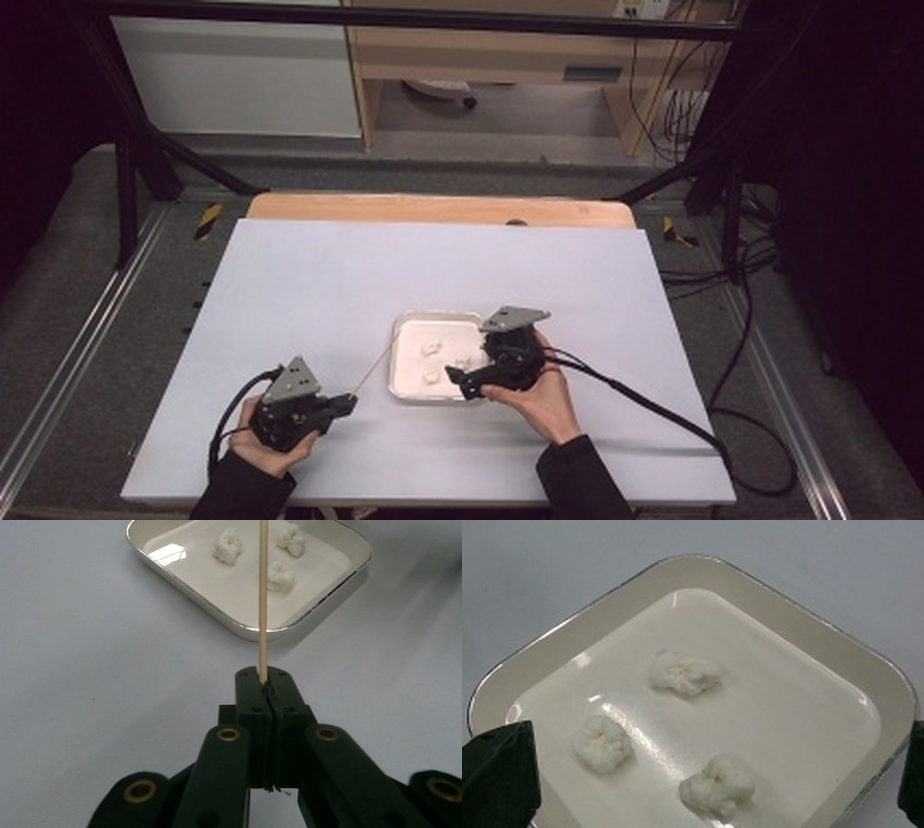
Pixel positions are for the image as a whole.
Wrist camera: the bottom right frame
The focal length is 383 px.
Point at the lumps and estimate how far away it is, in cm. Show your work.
Position in the image: (717, 786)
Opposite edges: (693, 808), (746, 768)
Span in the image = sqrt((746 - 693)^2 + (808 - 768)^2) = 66 px
Physical span ≈ 2.5 cm
Depth = focal length * physical span / span in the image = 383 * 2.5 / 66 = 14.5 cm
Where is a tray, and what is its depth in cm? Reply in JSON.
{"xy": [854, 663], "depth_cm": 17.1}
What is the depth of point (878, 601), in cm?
20.6
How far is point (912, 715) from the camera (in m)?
0.146
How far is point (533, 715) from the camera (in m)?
0.181
